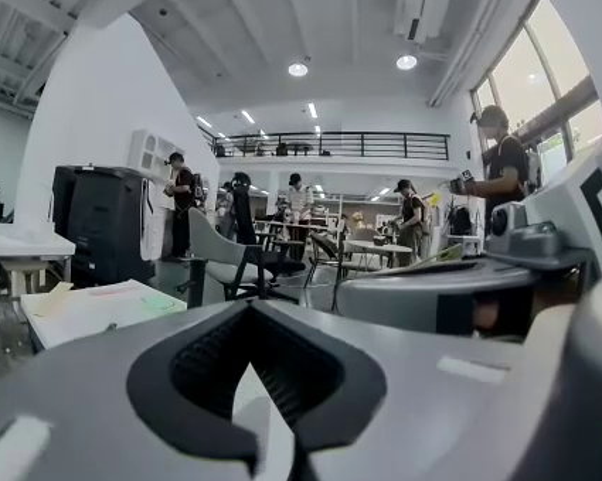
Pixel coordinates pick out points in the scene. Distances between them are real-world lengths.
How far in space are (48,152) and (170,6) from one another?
539.5 cm

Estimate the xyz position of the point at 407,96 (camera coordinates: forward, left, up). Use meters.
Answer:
(5.588, -3.515, 4.163)

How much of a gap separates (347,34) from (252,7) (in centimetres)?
263.9

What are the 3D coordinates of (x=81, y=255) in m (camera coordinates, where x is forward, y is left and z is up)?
(1.093, 1.595, -0.205)

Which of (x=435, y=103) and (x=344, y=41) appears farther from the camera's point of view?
(x=435, y=103)

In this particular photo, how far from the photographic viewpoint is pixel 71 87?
770 mm

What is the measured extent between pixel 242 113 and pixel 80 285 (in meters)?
7.31

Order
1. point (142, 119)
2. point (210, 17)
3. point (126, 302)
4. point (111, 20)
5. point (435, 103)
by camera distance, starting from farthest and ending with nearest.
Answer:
1. point (435, 103)
2. point (210, 17)
3. point (142, 119)
4. point (111, 20)
5. point (126, 302)

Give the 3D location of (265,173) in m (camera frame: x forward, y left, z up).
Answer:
(6.464, 1.079, 2.122)

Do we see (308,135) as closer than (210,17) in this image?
No

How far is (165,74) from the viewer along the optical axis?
241.2cm

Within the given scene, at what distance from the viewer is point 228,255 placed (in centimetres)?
106.3

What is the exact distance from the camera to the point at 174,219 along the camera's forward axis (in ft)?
9.28

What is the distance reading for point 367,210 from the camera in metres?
6.90

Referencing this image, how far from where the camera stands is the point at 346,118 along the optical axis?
617.5cm

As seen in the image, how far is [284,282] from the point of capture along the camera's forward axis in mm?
2696

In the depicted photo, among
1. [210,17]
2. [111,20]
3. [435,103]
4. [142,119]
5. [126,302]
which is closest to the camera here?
[126,302]

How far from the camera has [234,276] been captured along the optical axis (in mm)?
1136

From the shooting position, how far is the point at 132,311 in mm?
503

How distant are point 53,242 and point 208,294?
1.37 meters

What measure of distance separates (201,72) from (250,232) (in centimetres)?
743.0

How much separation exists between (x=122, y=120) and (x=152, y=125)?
59.6 centimetres
